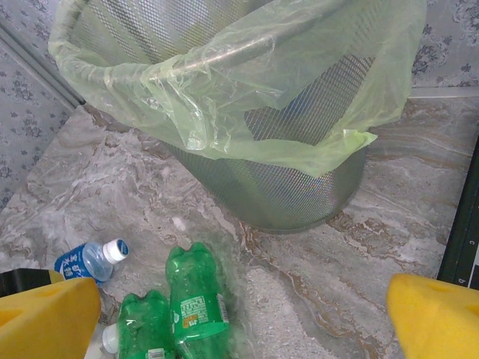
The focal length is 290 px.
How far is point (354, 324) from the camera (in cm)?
30.2
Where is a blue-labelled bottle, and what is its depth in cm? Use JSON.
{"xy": [92, 259], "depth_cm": 39.9}
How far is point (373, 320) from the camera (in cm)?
29.9
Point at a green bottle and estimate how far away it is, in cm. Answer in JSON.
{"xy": [200, 321], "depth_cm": 29.6}
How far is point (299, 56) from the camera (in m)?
0.142
